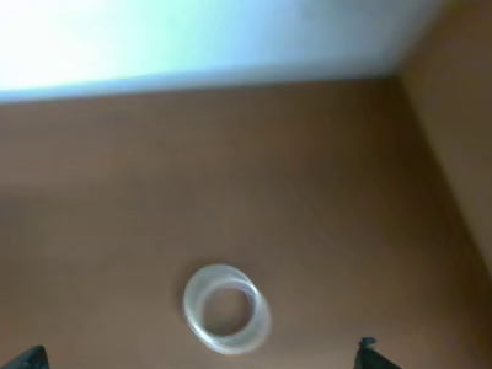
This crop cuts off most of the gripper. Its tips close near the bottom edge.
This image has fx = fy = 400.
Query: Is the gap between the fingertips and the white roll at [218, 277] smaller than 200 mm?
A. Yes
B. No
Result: B
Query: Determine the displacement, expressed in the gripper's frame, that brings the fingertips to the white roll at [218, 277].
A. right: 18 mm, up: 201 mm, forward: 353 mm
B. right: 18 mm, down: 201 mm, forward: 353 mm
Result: B
